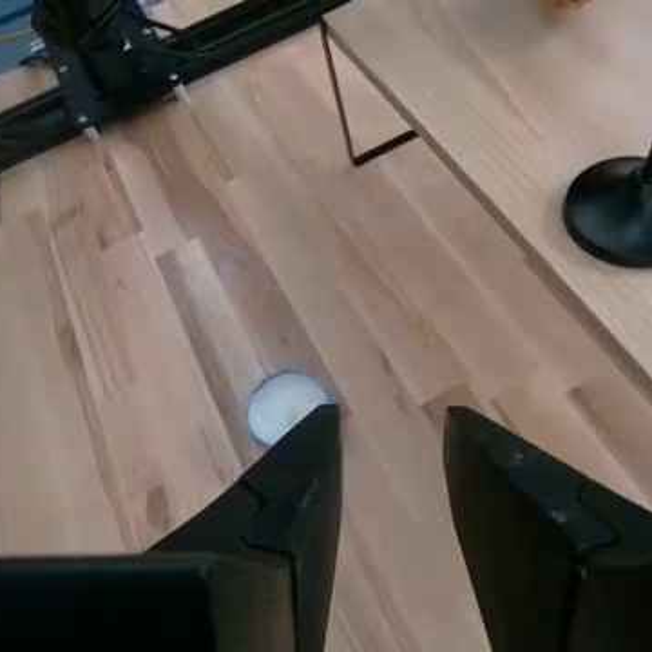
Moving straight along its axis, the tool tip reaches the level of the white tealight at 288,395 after 10.7 in.
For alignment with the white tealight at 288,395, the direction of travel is left.
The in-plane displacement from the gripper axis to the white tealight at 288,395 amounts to 2.0 in to the left and 5.2 in down.
